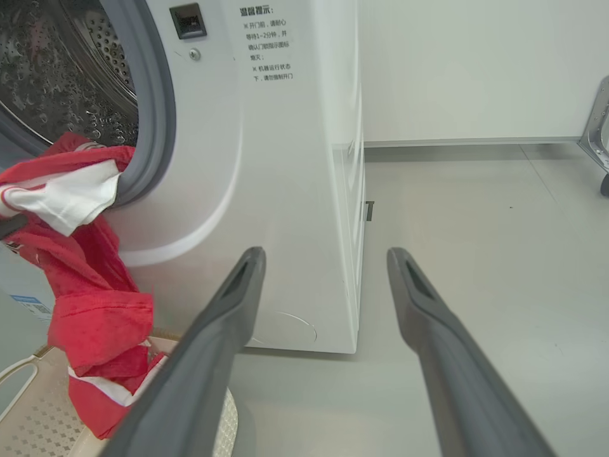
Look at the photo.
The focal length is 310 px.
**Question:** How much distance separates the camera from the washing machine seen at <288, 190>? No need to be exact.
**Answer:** Around 11 inches

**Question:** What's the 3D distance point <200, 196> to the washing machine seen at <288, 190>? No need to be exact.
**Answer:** Around 4 inches

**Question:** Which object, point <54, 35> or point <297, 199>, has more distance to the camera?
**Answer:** Point <54, 35>

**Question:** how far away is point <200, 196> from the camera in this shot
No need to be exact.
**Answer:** Around 12 inches

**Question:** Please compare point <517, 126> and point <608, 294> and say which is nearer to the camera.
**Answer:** Point <608, 294>

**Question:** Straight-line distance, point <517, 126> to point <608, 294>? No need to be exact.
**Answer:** Around 17 inches

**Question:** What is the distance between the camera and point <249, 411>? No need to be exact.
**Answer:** Around 16 inches

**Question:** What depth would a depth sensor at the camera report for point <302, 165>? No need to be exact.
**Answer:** Around 10 inches

